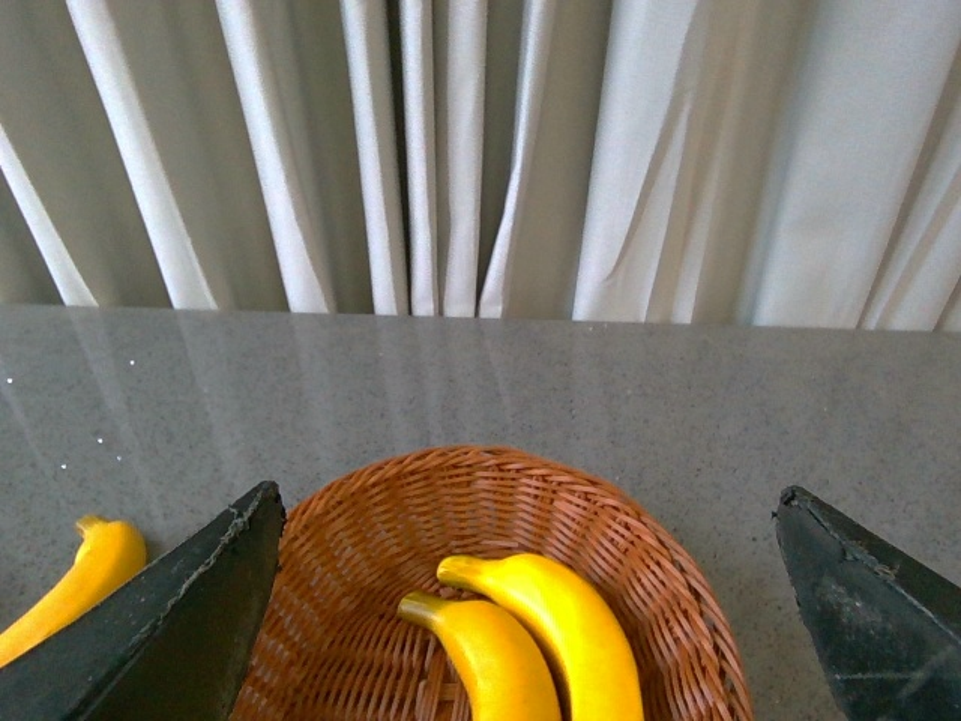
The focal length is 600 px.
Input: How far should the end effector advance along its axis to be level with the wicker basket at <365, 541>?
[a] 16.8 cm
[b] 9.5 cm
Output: [a] 16.8 cm
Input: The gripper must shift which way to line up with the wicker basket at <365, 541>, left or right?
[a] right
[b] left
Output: [b] left
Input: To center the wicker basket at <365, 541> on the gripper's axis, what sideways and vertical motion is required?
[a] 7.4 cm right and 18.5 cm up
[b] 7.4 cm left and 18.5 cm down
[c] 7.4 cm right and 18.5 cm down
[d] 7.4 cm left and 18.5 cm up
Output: [b] 7.4 cm left and 18.5 cm down
